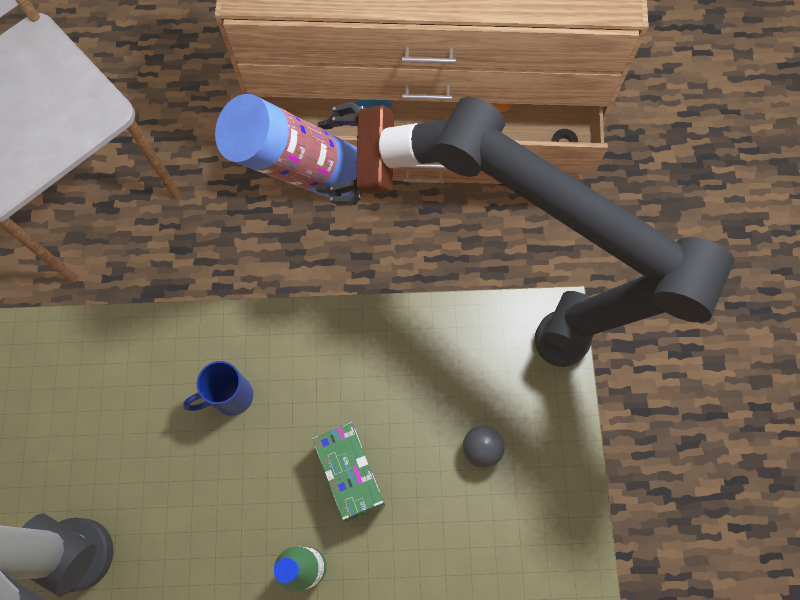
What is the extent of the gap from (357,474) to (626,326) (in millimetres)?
1246

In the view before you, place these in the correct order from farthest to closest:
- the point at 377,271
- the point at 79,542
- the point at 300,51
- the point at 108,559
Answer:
1. the point at 377,271
2. the point at 300,51
3. the point at 108,559
4. the point at 79,542

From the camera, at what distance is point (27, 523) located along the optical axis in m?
1.124

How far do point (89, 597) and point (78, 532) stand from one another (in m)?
0.103

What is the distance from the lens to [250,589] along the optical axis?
1.221m

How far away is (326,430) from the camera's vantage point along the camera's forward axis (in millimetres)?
1295

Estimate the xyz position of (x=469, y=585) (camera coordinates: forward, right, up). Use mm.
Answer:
(1220, 107, -441)

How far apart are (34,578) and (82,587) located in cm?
10.1

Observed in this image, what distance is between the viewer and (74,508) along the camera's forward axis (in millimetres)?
1261

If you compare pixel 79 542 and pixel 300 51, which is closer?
pixel 79 542

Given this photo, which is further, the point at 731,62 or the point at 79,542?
the point at 731,62

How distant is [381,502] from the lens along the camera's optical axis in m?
1.186

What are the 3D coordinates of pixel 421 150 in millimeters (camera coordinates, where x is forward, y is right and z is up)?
(1029, 28, 195)

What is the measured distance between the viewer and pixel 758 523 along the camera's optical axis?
2.047 meters

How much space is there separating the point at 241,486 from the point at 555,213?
674 mm

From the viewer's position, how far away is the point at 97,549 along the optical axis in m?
1.208

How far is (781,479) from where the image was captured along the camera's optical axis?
208.1 cm

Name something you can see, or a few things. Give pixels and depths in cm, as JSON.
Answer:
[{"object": "mug", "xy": [220, 388], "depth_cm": 131.4}, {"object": "box", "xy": [348, 472], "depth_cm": 120.0}]
